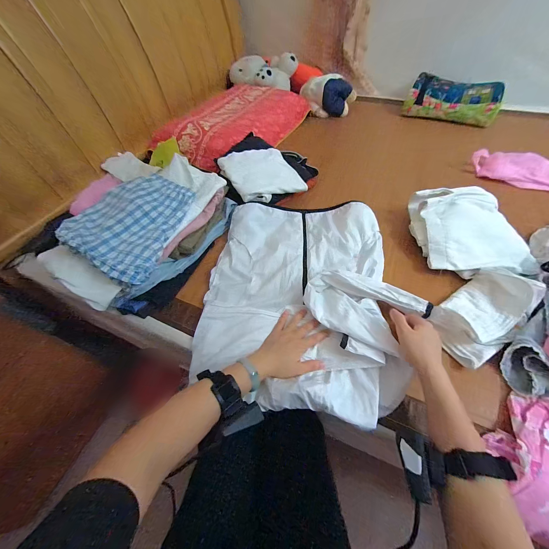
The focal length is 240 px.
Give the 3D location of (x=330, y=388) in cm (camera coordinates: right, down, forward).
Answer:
(9.0, 18.5, 38.1)

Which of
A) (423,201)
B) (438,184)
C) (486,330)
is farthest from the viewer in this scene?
(438,184)

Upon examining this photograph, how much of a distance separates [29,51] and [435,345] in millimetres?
1128

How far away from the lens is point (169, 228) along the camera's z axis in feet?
1.693

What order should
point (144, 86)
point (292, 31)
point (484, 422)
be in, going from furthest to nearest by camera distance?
point (292, 31) → point (144, 86) → point (484, 422)

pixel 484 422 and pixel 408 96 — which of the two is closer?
pixel 484 422

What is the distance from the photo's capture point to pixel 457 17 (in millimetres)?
1078

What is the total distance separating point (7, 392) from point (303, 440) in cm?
63.9

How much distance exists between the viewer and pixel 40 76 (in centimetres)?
61.0

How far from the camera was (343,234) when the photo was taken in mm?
588

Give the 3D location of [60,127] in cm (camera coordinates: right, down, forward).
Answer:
(-60.4, -41.6, 66.3)

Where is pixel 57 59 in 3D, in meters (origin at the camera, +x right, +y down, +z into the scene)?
(-0.590, -0.585, 0.639)

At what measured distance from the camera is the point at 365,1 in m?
1.019

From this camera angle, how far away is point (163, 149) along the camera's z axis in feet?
2.670

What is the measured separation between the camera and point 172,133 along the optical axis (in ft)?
2.720

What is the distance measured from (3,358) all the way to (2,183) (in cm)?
41.2

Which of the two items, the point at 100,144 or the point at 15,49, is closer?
the point at 15,49

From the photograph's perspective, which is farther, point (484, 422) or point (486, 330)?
point (486, 330)

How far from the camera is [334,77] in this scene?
1028mm

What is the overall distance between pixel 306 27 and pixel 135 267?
1.508 m

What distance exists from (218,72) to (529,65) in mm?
1457

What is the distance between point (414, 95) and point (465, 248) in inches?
34.08

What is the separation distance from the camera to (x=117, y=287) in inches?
17.53
